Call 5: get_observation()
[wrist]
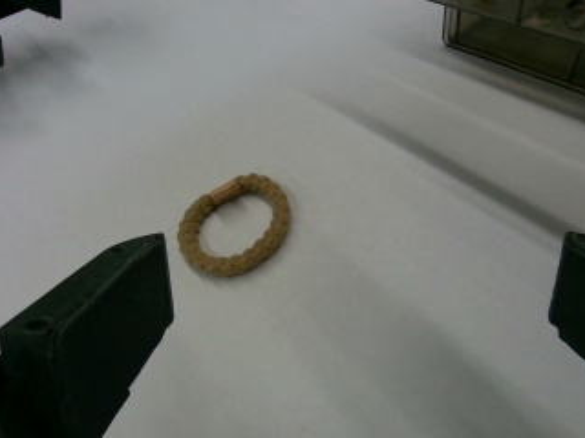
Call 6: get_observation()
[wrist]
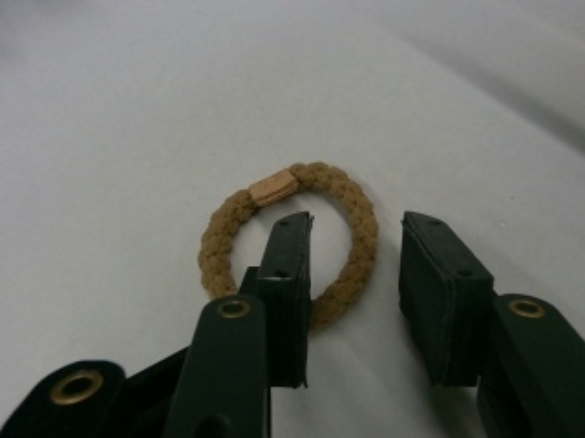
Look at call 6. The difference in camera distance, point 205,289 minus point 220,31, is -7.2 centimetres.
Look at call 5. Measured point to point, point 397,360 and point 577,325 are 7.0 centimetres apart.
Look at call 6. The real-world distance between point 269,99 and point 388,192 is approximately 6.6 centimetres.
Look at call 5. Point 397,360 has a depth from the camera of 13.9 centimetres.
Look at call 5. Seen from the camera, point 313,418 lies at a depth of 13.4 centimetres.
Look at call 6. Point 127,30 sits 21.1 centimetres from the camera.
